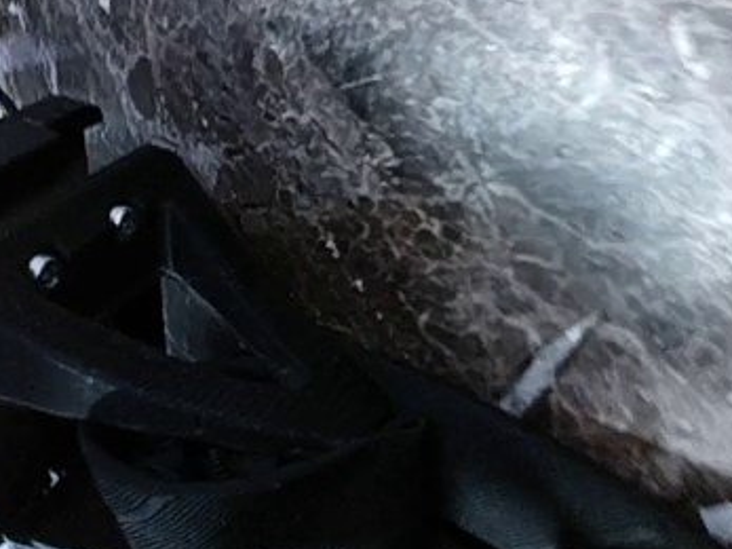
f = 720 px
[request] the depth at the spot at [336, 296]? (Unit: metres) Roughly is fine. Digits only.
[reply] 0.13
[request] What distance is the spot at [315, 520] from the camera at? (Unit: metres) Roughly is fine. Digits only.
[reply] 0.10
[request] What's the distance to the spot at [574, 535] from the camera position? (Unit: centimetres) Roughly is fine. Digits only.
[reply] 9
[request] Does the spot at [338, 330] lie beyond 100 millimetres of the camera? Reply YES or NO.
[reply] YES
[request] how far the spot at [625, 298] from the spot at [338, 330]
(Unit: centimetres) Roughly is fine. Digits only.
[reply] 6
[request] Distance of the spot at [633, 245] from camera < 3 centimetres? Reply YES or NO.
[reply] NO
